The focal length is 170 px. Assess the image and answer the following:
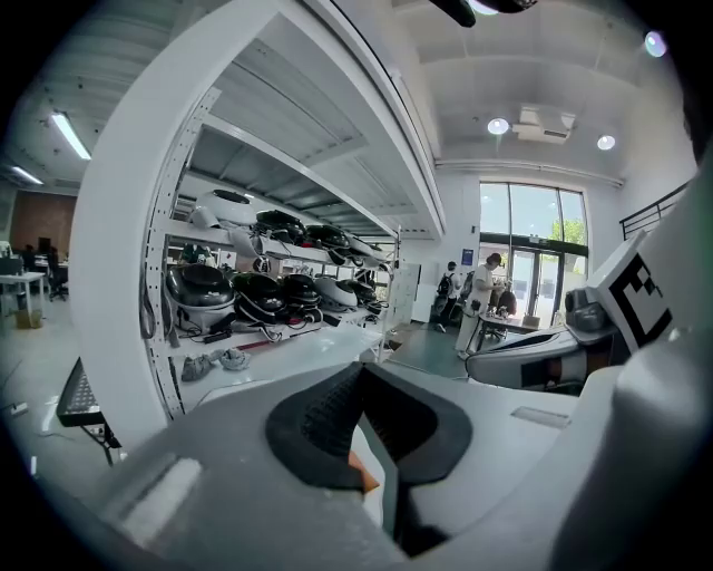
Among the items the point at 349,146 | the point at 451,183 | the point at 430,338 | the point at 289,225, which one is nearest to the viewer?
the point at 289,225

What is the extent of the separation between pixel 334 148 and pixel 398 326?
374.3cm

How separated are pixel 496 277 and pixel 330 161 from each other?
4642 millimetres

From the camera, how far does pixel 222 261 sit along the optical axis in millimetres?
4089

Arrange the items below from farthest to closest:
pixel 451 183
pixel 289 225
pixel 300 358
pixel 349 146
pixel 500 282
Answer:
pixel 451 183, pixel 500 282, pixel 349 146, pixel 300 358, pixel 289 225

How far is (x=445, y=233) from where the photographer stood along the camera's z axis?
422.8 centimetres

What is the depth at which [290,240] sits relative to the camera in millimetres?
766

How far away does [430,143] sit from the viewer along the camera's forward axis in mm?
3528

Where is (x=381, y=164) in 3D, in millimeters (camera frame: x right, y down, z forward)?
(319, -1612, 1999)

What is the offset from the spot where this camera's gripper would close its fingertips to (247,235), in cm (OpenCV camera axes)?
(-41.7, -23.0, 44.1)

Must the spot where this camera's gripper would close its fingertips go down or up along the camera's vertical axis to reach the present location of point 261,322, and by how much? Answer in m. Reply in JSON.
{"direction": "down", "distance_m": 0.125}

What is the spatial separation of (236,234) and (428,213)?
299.9 centimetres

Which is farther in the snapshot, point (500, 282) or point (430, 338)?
point (500, 282)

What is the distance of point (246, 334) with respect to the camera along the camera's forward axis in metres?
0.63

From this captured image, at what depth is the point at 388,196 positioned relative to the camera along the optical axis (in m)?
2.90

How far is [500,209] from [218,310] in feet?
18.83

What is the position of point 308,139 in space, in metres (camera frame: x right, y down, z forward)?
(-0.597, -1.720, 1.617)

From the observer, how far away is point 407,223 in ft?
13.85

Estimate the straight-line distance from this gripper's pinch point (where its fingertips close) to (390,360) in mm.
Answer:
2211

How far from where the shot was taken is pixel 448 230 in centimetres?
418.4

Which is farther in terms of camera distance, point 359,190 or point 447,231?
point 447,231

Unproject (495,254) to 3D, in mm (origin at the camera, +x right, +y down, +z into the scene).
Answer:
(1956, -407, 2002)

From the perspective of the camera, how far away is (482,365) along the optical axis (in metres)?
0.12

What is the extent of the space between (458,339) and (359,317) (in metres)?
1.74

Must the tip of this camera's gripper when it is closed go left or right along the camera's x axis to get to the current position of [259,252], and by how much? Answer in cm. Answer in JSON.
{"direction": "left", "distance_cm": 38.1}

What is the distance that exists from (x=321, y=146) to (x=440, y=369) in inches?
125.26

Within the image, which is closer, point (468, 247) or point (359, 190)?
point (359, 190)
